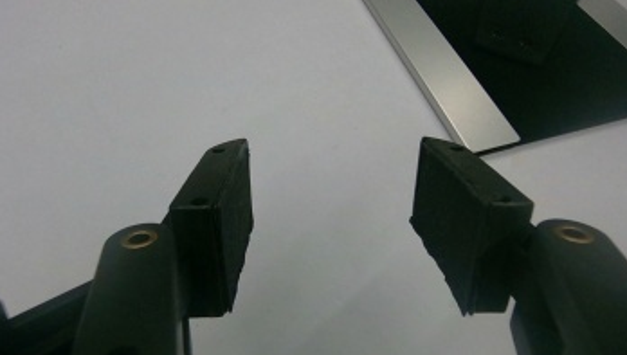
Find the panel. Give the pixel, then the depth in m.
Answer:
[559,80], 0.227 m

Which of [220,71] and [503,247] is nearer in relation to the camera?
[503,247]

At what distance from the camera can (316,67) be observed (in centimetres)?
23.1

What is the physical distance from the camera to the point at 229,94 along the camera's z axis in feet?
0.712

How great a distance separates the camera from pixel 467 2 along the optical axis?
268 millimetres

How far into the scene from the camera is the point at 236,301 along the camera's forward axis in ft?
0.502

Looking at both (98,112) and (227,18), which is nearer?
(98,112)

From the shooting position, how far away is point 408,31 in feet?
0.825

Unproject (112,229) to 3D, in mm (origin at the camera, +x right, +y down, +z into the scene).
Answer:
(-88, 23, 169)

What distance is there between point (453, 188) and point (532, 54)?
0.614ft

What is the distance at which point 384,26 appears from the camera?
0.836ft

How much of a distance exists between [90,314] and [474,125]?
19.7 centimetres

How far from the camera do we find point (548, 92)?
22.0 centimetres

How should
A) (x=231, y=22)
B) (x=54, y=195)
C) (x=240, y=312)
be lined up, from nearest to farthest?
(x=240, y=312) → (x=54, y=195) → (x=231, y=22)

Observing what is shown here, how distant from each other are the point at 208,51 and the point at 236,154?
159 millimetres

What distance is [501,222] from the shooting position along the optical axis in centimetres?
7.9

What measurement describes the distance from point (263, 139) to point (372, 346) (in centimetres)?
11.0

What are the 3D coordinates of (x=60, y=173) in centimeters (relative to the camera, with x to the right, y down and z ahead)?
(-12.1, -0.2, 18.5)
